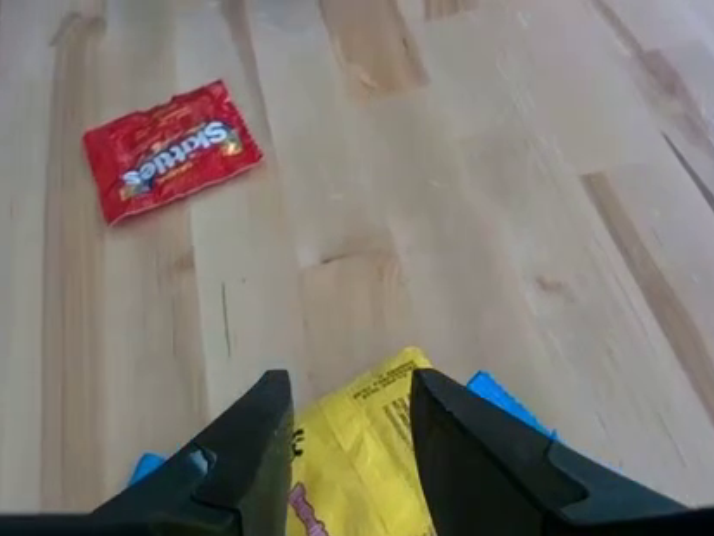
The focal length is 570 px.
Sweeping the yellow packet at (358, 516) closer to the red packet at (173, 146): fingers go on which side of the yellow packet at (358, 516), left or right, in the camera view?
right
Sweeping your gaze from the left side of the picture, which of the yellow packet at (358, 516) or the red packet at (173, 146) would you notice earlier?
the red packet
In a depth visualization where nearer surfaces are drawn brighter, which would appear brighter, the yellow packet at (358, 516) or the red packet at (173, 146)?
the yellow packet
Making a collage where they overlap and the real depth order is kept, which of the yellow packet at (358, 516) or the red packet at (173, 146) goes behind?
the red packet
